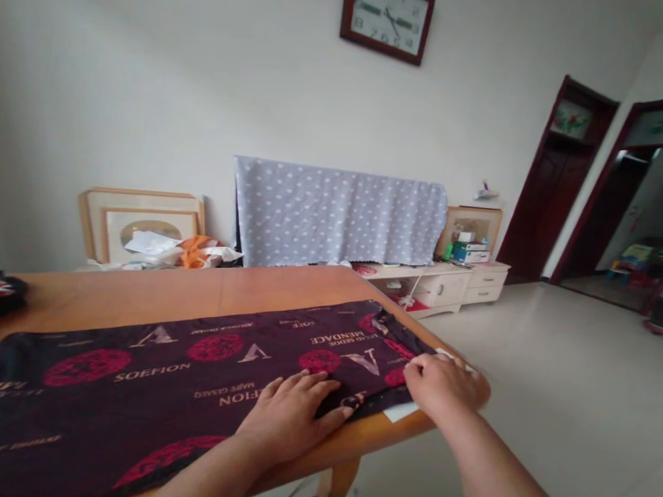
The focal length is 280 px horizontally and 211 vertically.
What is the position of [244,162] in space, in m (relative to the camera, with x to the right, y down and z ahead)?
(-0.392, -0.531, 1.391)

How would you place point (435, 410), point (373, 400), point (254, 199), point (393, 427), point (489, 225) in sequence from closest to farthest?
point (435, 410), point (393, 427), point (373, 400), point (254, 199), point (489, 225)

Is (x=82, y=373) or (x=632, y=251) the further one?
(x=632, y=251)

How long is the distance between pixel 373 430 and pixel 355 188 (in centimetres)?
148.5

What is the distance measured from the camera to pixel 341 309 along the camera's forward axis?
2.321ft

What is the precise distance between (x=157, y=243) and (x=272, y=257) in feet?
1.871

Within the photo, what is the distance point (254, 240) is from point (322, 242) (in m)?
0.377

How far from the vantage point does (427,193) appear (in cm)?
180.1

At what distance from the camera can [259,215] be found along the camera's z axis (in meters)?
1.513

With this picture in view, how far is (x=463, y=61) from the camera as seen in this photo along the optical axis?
1765mm

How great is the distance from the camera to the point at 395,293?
2098 millimetres

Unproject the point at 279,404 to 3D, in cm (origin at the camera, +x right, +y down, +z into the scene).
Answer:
(-6.5, 26.4, 36.3)

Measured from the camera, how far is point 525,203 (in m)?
2.719

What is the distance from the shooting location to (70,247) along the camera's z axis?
1.709 metres

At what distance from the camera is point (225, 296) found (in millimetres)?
784

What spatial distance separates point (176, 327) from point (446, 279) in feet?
5.726

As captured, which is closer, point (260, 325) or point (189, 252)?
point (260, 325)

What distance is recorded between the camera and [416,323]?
66.1 centimetres

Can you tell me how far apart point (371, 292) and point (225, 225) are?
1200 mm

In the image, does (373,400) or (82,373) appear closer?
(373,400)

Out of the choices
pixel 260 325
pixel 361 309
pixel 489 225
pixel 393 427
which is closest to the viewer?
pixel 393 427

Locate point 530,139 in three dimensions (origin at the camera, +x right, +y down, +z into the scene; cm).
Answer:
(168.7, -122.8, 219.2)

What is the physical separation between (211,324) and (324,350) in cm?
26.8
